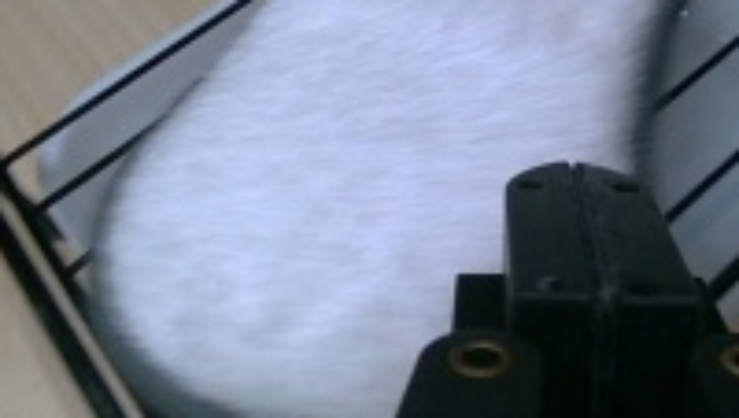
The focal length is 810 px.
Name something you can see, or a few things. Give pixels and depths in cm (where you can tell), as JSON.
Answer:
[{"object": "white peanut-shaped sponge", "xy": [448, 98], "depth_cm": 13.7}, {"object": "low black wire rack", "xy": [20, 264]}]

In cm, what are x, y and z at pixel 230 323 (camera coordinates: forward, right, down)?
(12.9, -2.1, 1.7)

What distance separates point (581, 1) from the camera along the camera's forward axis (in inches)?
5.55

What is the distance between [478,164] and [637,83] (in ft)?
0.114

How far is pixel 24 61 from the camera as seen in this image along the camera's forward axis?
24.6cm

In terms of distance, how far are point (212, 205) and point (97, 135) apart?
0.197 ft

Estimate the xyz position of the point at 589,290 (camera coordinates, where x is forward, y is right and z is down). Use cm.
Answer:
(7.5, 2.1, 0.8)

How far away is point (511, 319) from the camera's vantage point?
0.075m

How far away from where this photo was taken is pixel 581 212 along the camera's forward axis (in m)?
0.089

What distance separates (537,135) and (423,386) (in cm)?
6.7

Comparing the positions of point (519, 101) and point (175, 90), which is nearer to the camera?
point (519, 101)

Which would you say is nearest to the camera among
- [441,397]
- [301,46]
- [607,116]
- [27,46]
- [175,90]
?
[441,397]

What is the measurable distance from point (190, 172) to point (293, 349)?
0.040 m

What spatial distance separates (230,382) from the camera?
4.42 inches

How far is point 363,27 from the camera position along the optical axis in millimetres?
147

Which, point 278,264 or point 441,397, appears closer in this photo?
point 441,397

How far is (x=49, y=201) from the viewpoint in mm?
174

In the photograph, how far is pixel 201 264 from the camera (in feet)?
0.442
